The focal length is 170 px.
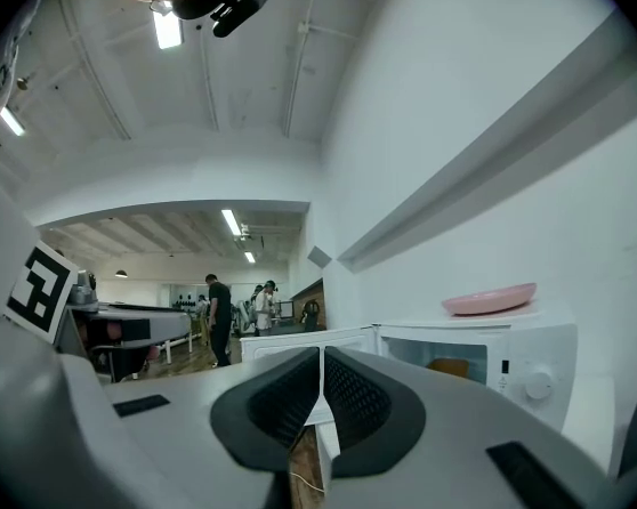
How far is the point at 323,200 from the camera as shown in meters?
1.831

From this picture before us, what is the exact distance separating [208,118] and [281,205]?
5.641 feet

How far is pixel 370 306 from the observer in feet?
4.238

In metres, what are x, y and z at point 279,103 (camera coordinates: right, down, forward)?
(-0.524, -1.982, 1.826)

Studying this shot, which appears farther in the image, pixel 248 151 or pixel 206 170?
pixel 248 151

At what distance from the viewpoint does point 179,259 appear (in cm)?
496.8

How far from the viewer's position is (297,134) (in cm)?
212.0

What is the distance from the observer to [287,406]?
0.067 meters

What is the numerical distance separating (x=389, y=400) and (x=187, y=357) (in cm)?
474.8

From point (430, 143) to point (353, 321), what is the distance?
138.8cm

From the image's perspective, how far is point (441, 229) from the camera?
694 mm

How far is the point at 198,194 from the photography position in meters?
1.608

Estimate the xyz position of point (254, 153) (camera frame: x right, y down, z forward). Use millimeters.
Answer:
(-809, -1267, 1929)

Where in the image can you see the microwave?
(516, 371)

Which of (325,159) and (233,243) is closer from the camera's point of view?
(325,159)

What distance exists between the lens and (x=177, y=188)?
5.129 feet

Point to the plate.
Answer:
(490, 301)

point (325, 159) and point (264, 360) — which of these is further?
point (325, 159)

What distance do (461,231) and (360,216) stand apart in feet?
2.158

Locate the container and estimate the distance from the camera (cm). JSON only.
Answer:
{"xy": [448, 366], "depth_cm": 41.1}
